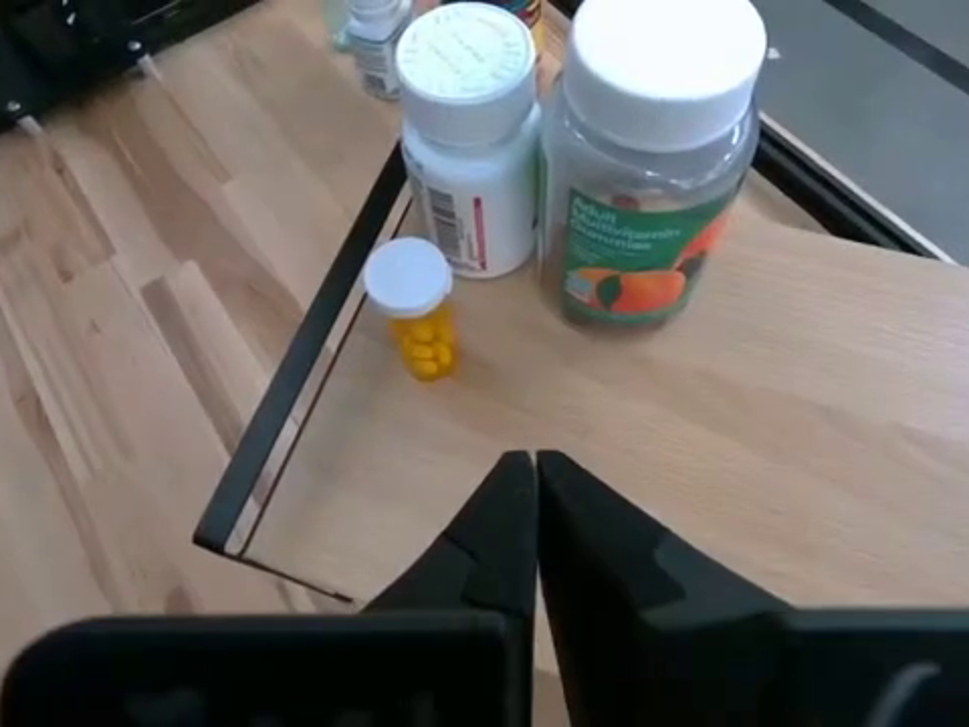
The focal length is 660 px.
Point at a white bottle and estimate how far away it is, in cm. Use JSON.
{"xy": [463, 57], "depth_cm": 19.9}
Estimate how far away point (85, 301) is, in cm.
46.9
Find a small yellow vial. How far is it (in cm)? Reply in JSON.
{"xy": [406, 271], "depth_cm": 20.7}
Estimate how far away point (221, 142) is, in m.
0.525
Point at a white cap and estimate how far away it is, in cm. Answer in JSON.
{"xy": [665, 53], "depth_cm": 16.4}
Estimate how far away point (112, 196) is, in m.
0.509
